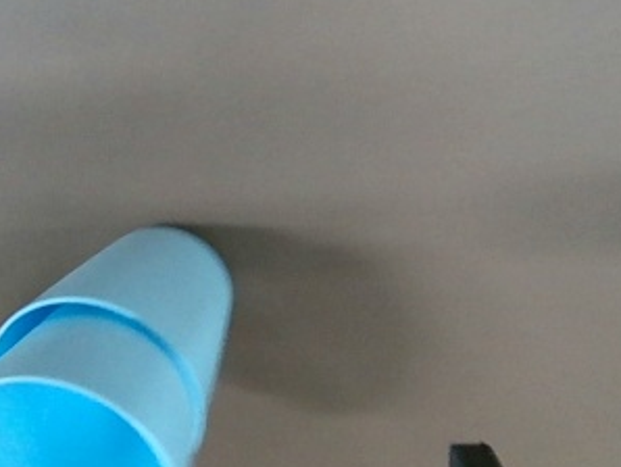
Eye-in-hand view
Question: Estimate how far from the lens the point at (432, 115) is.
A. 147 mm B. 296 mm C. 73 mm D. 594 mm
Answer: B.

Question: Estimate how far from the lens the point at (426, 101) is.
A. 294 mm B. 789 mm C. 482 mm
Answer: A.

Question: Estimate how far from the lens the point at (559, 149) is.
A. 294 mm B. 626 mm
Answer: A.

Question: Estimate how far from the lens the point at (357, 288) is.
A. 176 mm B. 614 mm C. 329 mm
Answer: C.

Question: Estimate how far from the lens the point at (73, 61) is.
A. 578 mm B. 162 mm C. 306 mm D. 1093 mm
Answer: C.

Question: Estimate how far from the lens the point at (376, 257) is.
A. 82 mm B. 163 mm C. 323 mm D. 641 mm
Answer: C.

